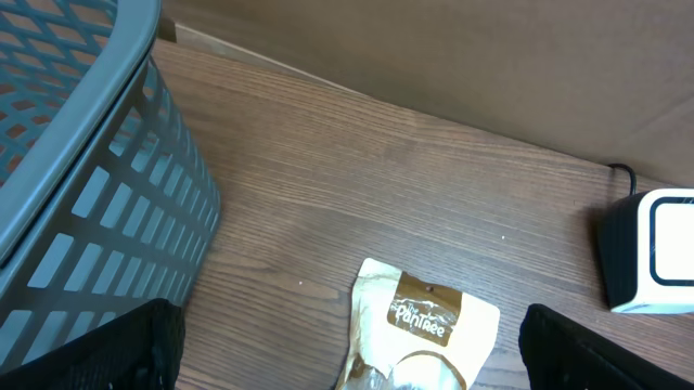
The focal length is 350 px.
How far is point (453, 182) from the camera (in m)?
0.439
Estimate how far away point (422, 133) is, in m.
0.463
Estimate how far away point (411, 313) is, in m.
0.368
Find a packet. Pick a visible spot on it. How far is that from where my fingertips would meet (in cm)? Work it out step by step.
Where the fingertips would meet: at (344, 320), depth ≈ 9.5 cm
Packet: at (423, 328), depth ≈ 35.9 cm
Ahead = object depth - fingertip depth = 35.9 - 9.5 = 26.4 cm
Right of the fingertips ≈ 7.8 cm
Down from the fingertips ≈ 10.2 cm
Total distance = √(ahead² + right² + down²) = √(26.4² + 7.8² + 10.2²) = 29.4 cm
